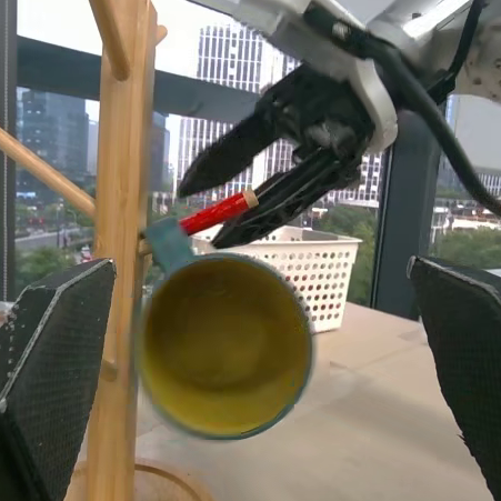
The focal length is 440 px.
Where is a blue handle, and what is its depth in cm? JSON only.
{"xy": [168, 239], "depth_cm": 20.9}
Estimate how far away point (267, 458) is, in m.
0.347
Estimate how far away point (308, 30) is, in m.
0.193
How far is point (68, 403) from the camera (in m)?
0.073
